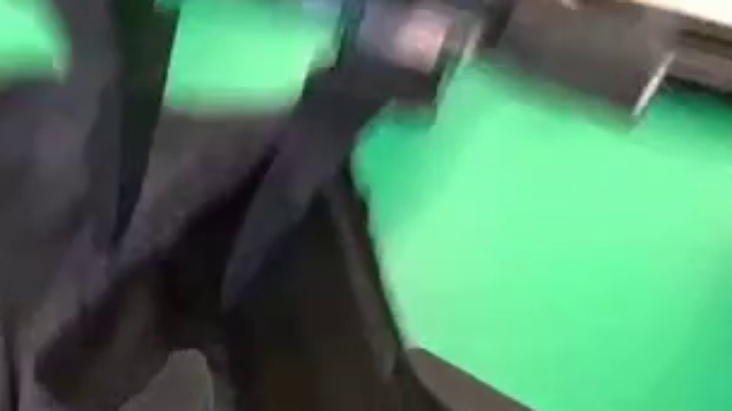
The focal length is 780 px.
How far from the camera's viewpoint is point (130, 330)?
241 millimetres

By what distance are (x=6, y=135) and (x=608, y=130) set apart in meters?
0.29

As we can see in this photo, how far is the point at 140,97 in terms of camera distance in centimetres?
18.8

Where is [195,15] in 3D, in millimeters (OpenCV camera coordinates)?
(-86, -95, 390)

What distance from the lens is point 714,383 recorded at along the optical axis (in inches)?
12.66

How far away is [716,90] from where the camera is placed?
0.46m

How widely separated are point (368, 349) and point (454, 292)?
63 millimetres

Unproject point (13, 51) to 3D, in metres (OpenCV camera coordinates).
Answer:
(-0.159, -0.071, 0.336)

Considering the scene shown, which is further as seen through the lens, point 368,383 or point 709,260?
point 709,260

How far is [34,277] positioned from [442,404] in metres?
0.20

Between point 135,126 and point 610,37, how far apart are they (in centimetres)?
10.9

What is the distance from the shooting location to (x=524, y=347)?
0.31 metres

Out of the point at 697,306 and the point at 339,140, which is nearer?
the point at 339,140

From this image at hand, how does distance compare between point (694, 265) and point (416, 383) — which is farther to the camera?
point (694, 265)

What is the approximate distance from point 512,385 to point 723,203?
0.17m

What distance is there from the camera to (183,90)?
1.139ft

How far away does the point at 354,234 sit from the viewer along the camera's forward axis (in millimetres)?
299

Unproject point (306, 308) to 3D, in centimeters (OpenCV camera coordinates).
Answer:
(-2.1, 3.6, 26.8)

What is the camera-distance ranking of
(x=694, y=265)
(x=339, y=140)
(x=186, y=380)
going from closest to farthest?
1. (x=186, y=380)
2. (x=339, y=140)
3. (x=694, y=265)

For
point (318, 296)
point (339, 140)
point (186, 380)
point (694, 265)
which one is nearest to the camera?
point (186, 380)

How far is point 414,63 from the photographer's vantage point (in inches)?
7.37

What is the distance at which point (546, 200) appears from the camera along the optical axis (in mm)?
369
